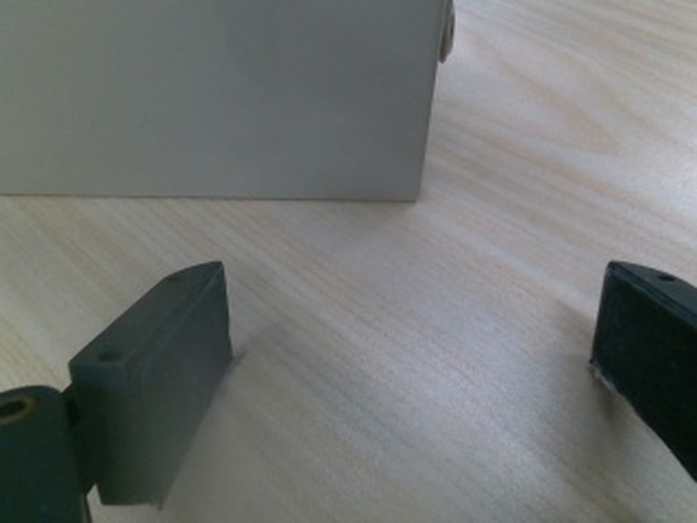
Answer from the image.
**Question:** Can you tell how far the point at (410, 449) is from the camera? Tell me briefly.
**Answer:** The depth of the point at (410, 449) is 9.8 cm.

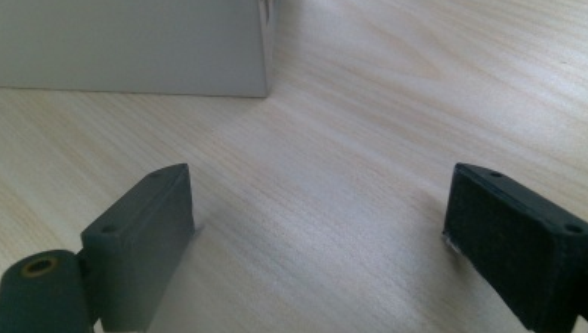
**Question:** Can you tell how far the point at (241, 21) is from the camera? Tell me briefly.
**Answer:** The depth of the point at (241, 21) is 9.1 cm.

